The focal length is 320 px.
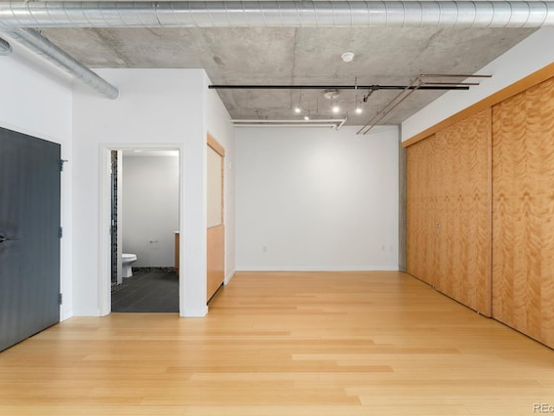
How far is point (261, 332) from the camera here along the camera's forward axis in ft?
11.3

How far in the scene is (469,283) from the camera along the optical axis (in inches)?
168

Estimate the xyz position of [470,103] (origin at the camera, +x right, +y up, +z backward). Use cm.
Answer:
(258, 140, -417)

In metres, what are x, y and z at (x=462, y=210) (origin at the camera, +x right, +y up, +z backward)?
(2.63, -0.03, -4.43)

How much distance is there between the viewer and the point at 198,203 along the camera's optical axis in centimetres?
401

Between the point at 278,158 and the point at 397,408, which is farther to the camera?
the point at 278,158

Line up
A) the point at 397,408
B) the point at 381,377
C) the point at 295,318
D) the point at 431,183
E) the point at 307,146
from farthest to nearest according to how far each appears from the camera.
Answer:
the point at 307,146 → the point at 431,183 → the point at 295,318 → the point at 381,377 → the point at 397,408

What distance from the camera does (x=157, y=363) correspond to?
9.07 feet

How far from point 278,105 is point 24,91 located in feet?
11.2

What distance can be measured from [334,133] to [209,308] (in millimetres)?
4374

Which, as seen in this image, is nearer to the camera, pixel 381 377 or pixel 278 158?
pixel 381 377

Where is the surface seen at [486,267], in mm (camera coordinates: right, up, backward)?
(2614, -736, -3904)

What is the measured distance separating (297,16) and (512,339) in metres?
3.68

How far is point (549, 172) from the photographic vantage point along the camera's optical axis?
9.71 ft

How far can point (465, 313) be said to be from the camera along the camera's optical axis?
4010 mm

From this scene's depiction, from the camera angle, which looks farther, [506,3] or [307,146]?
[307,146]

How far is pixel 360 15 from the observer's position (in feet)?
7.64

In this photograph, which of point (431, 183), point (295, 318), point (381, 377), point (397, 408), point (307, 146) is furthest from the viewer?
point (307, 146)

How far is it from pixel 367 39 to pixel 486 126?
1940 millimetres

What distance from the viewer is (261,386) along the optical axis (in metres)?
2.41

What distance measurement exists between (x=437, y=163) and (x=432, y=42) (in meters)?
2.37

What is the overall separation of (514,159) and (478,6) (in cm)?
186

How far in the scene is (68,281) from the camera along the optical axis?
3990 millimetres
